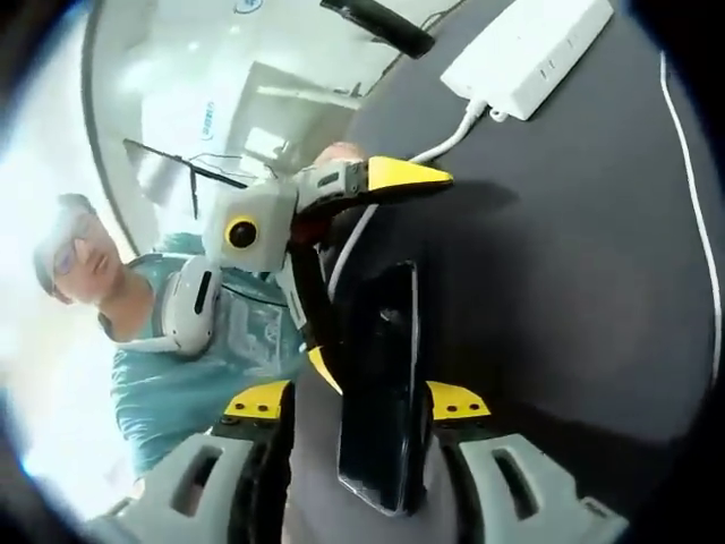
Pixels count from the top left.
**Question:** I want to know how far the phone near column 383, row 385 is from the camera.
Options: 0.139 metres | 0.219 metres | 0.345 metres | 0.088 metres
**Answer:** 0.139 metres

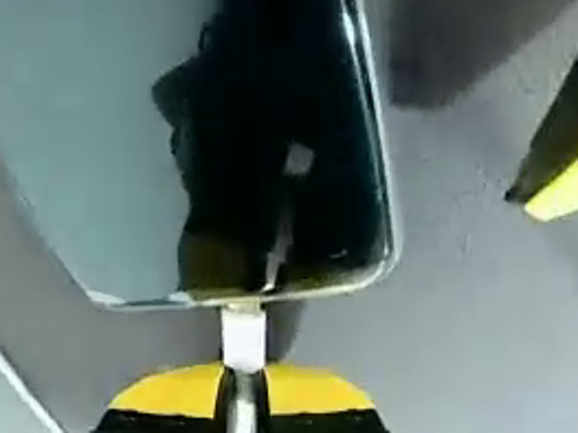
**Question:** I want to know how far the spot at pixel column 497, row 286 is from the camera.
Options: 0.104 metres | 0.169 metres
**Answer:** 0.104 metres

